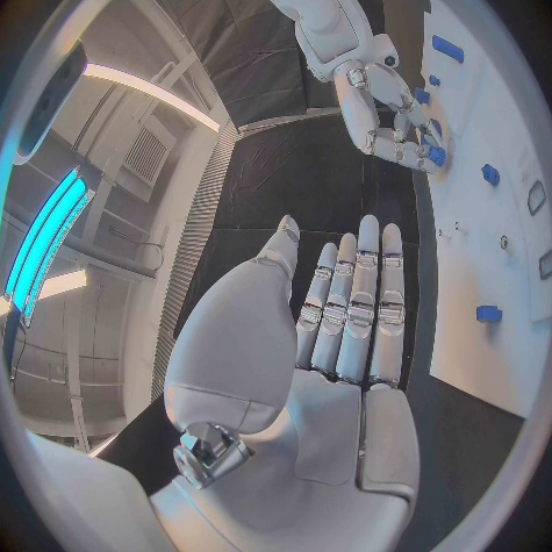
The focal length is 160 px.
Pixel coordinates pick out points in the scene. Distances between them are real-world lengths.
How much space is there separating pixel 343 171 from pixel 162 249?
1649 millimetres

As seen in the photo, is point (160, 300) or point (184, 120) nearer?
point (160, 300)

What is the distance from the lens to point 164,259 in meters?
1.311

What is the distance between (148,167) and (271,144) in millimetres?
1537

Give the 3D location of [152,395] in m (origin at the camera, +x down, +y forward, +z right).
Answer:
(0.914, 1.077, -1.184)

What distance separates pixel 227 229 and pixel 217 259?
168 millimetres

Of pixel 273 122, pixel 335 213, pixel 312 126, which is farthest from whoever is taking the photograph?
pixel 273 122

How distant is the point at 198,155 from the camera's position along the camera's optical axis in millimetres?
1442

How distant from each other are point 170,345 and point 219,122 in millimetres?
1935

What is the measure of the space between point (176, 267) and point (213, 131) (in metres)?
1.300

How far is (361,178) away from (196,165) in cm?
156.0

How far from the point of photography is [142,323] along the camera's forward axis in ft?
4.324

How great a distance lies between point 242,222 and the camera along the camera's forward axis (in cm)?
93.6

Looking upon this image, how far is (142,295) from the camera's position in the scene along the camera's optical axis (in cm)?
138.4

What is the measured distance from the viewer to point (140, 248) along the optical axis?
1.588 metres

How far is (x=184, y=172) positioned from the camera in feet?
4.842

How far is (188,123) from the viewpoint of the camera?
1618 mm

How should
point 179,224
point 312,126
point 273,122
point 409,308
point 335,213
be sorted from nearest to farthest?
point 409,308 → point 335,213 → point 312,126 → point 273,122 → point 179,224

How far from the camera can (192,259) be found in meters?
1.118

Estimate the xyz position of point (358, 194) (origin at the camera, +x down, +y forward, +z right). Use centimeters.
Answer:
(-30.7, 64.5, 38.5)

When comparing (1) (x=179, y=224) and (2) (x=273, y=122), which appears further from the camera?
(1) (x=179, y=224)

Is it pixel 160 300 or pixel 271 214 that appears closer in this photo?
pixel 271 214

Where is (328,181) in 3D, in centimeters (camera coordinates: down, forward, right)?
(-38.4, 72.5, 26.4)
